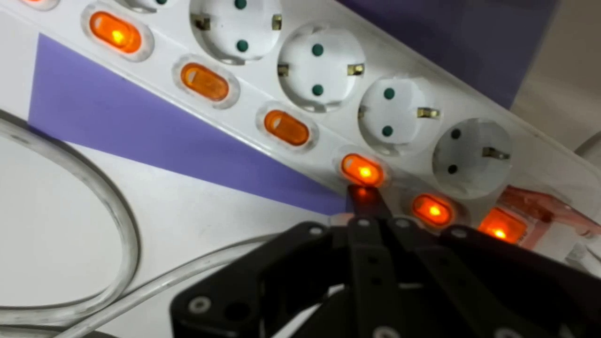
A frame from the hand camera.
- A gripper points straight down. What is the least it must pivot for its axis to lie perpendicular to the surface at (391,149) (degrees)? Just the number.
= 74
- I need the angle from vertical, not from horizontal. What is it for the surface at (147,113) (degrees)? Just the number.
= 90
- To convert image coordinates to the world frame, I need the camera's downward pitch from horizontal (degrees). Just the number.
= 75
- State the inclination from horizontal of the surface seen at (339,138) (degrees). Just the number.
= 4
